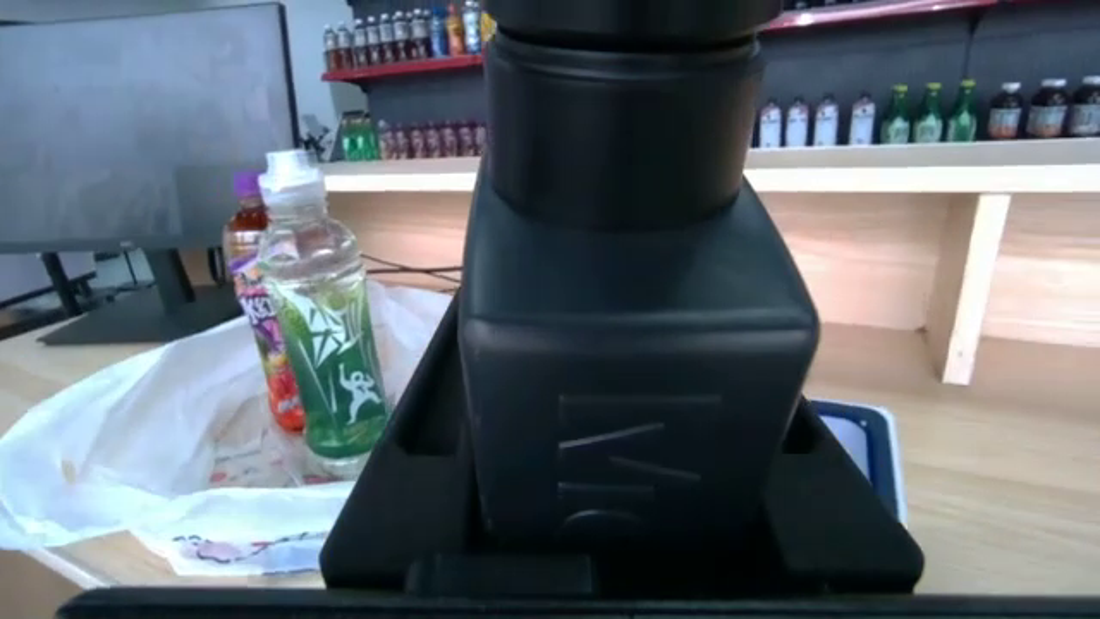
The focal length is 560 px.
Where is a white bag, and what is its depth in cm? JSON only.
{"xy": [150, 454], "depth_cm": 43.2}
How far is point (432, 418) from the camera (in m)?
0.09
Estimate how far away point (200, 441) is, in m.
0.47
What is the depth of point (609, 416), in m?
0.06
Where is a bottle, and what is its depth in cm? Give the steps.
Position in the image: (311, 265)
Edges: (280, 323), (366, 301)
Size in the image = sqrt((366 - 280)**2 + (323 - 301)**2) = 89 px
True size ~ 5.9 cm
Distance from the camera = focal length * true size / size in the image = 560 * 5.9 / 89 = 37.1 cm
